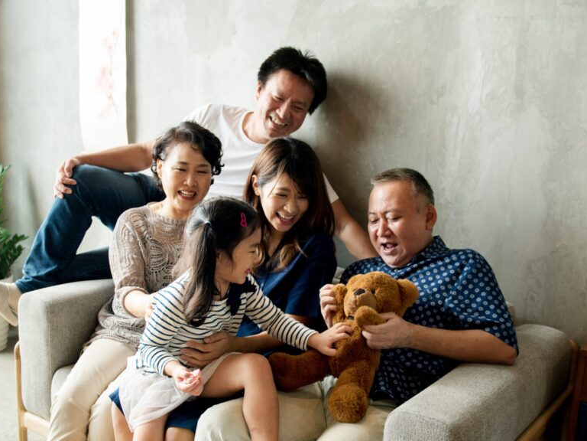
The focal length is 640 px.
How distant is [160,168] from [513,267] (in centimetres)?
125

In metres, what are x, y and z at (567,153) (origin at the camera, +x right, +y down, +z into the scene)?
(0.86, -0.21, 2.06)

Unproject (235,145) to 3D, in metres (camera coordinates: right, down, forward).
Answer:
(-0.24, -0.31, 2.64)

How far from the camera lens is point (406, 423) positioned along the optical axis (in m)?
1.44

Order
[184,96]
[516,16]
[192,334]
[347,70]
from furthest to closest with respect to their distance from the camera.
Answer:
[184,96] → [347,70] → [516,16] → [192,334]

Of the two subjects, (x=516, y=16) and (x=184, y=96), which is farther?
(x=184, y=96)

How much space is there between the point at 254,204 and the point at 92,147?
1540 millimetres

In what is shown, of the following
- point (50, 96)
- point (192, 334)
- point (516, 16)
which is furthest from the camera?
point (50, 96)

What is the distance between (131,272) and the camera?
82.3 inches

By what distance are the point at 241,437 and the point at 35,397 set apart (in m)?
1.01

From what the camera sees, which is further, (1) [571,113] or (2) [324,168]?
(2) [324,168]

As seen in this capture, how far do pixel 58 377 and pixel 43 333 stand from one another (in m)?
0.16

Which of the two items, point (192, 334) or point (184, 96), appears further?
point (184, 96)

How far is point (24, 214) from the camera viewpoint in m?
3.81

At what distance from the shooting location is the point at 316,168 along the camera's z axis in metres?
2.07

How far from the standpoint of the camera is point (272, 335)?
6.18 ft

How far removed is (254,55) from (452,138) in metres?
0.96

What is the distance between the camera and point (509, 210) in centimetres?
218

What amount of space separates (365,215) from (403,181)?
1.95 feet

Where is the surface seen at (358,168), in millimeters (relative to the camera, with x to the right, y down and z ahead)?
(250, -200, 2495)

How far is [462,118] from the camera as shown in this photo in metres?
2.23

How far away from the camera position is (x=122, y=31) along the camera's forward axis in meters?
3.11

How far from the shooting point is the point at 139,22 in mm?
3076
